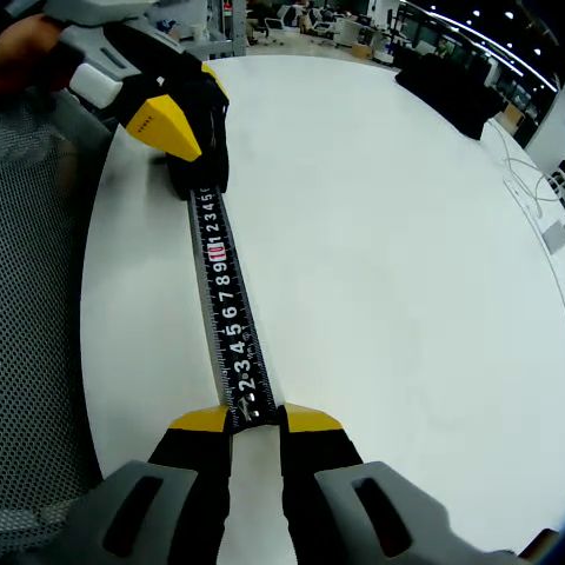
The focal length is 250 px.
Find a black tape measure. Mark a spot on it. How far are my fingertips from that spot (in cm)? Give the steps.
Where the fingertips would meet: at (255, 404), depth ≈ 12.5 cm
Black tape measure: at (243, 381), depth ≈ 12.3 cm
Forward = object depth − fingertip depth = 12.3 − 12.5 = -0.2 cm
Right of the fingertips ≈ -0.6 cm
Down from the fingertips ≈ -1.5 cm
Distance = √(forward² + right² + down²) = √((-0.2)² + (-0.6)² + (-1.5)²) = 1.6 cm
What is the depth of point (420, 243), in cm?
16.5
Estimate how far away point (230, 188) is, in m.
0.187
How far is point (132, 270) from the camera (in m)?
0.161
